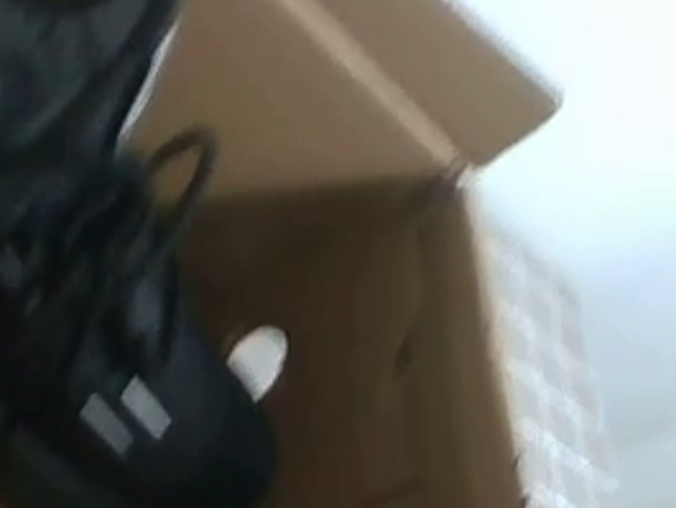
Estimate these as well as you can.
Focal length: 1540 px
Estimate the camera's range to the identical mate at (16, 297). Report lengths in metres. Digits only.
0.371

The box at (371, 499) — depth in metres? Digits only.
0.481

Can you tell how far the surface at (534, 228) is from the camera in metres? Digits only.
0.957

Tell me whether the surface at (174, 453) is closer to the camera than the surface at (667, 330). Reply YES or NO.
YES

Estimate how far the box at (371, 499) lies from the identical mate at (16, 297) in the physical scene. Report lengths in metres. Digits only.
0.155

